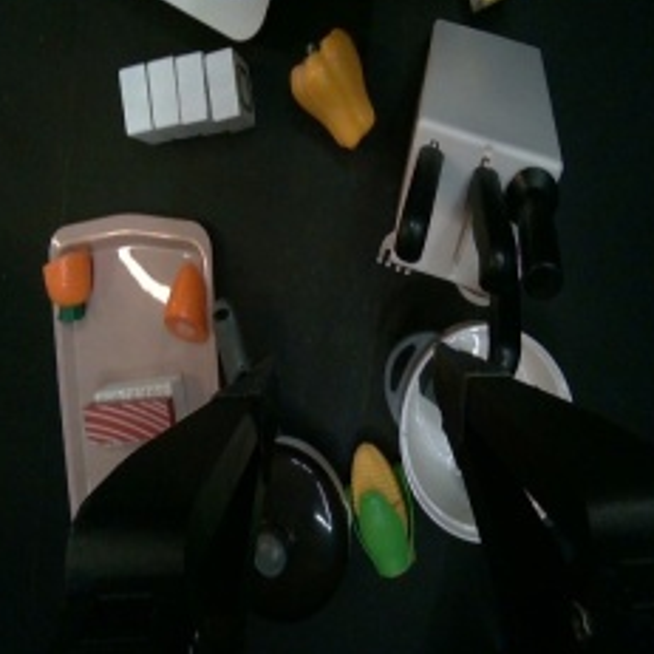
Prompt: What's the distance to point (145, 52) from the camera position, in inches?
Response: Roughly 14.5 in.

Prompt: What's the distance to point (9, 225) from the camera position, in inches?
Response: Roughly 15.7 in.

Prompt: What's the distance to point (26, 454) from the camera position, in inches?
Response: Roughly 16.2 in.

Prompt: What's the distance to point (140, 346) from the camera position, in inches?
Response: Roughly 15.3 in.

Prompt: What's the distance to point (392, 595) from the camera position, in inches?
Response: Roughly 14.5 in.

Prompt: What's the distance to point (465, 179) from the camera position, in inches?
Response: Roughly 8.4 in.

